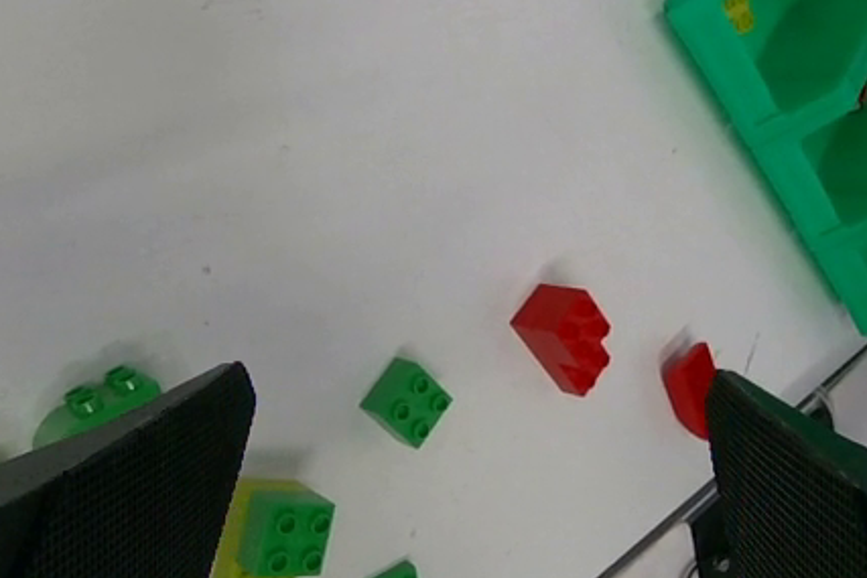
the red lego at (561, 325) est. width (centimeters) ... 4.7
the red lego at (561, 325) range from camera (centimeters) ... 42.7
